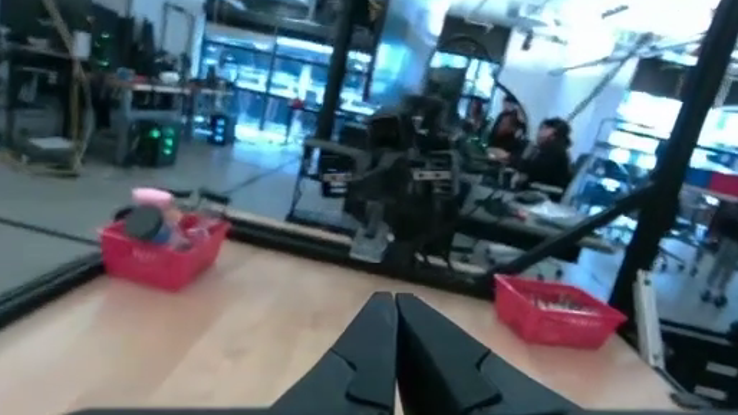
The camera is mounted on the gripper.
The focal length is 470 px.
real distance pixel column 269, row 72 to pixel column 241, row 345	4.54 metres.
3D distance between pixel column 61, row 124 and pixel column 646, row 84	5.29 metres.
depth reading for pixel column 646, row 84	4.33 metres.
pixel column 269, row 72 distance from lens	4.66 metres.
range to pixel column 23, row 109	3.86 metres.
